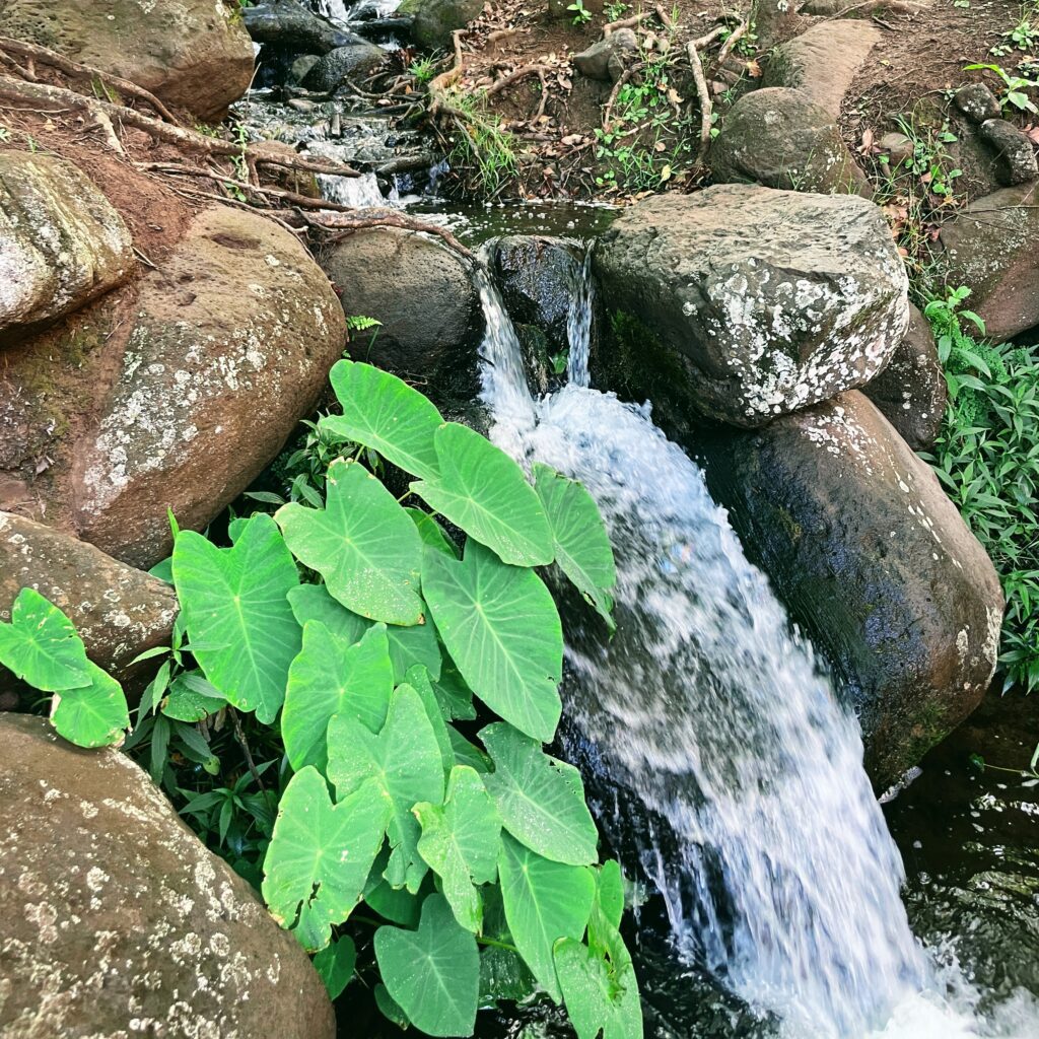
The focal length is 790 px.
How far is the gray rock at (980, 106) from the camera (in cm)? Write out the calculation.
Endpoints: (958, 109), (995, 97)
Real size ≈ 21.8 cm
Size in the image = √((995 - 958)² + (109 - 97)²) = 39 px
Depth = focal length · real size / size in the image = 790 · 21.8 / 39 = 441.6 cm
